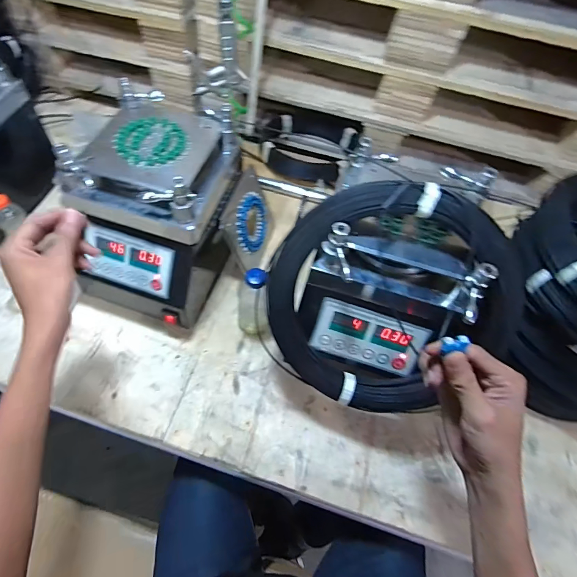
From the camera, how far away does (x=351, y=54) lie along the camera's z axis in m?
0.884

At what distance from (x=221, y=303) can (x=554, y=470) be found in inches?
24.78

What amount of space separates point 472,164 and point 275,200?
562 mm

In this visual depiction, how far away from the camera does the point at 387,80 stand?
90.1 cm

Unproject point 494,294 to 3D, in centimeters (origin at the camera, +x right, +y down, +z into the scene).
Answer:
(24.1, 0.7, 46.5)

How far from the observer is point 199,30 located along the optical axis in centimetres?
86.5

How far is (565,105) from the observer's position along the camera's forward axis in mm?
861

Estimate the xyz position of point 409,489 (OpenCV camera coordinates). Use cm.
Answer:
(18.4, 31.4, 60.1)

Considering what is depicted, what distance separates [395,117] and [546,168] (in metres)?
0.384

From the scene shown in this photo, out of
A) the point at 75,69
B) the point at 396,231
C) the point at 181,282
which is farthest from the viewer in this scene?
the point at 75,69

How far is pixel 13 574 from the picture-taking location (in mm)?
314

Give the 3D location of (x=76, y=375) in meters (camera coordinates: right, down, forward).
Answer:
(-0.375, 0.153, 0.620)

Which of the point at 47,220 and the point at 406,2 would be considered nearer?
the point at 47,220

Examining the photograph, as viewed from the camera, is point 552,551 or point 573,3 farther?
point 573,3

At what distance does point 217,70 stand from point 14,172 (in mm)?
533

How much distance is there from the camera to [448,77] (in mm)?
845

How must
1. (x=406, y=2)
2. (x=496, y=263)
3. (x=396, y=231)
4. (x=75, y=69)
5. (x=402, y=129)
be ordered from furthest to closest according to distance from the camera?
1. (x=75, y=69)
2. (x=402, y=129)
3. (x=406, y=2)
4. (x=396, y=231)
5. (x=496, y=263)

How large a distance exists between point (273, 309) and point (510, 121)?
769mm

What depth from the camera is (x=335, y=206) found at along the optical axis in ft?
1.539

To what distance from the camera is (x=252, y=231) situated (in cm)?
73.5

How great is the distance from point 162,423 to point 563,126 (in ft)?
3.508

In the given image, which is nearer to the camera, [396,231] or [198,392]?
[396,231]

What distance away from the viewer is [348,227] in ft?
1.505
